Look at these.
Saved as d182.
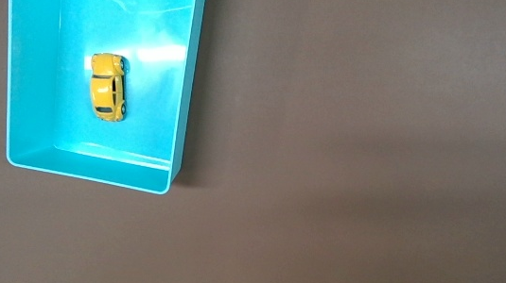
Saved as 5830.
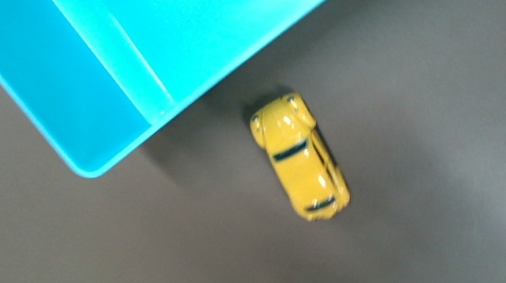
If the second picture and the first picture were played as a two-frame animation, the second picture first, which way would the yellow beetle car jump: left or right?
left

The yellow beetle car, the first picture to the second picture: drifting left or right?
right

